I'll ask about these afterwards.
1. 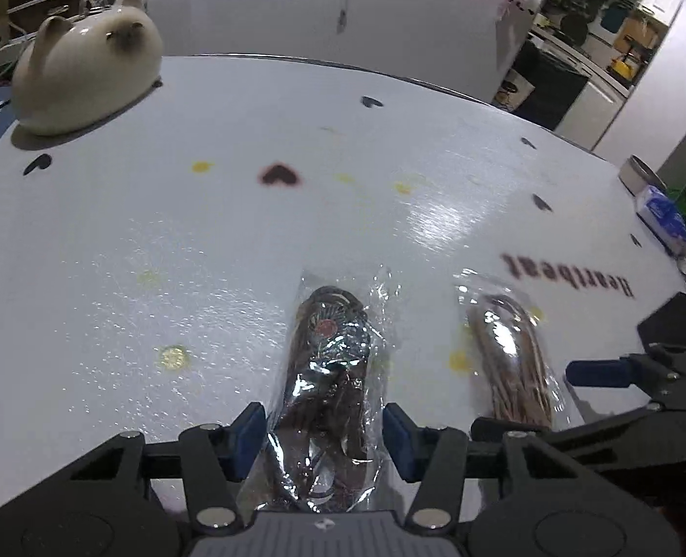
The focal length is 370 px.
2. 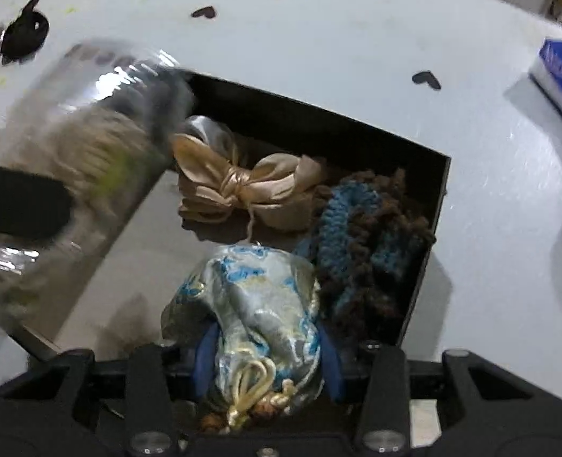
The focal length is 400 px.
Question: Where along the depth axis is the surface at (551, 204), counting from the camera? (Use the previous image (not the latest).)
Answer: Roughly 37.4 cm.

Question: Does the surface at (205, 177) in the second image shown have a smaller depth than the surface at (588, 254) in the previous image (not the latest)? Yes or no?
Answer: Yes.

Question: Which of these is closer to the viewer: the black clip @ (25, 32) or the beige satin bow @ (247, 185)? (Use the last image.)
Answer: The beige satin bow.

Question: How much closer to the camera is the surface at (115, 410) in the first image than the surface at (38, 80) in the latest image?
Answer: 18.4 cm.

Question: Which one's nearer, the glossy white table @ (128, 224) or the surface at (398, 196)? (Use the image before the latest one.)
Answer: The glossy white table @ (128, 224).

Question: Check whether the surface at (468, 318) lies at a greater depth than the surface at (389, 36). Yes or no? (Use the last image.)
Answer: No.

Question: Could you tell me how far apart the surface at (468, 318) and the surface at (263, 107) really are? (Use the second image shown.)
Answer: Roughly 17.2 cm.

